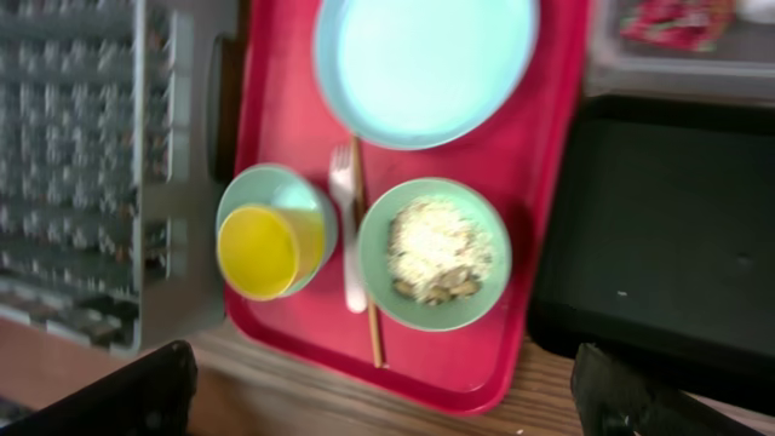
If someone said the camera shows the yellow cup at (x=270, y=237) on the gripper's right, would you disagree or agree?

Disagree.

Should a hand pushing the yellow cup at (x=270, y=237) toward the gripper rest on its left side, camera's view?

Yes.

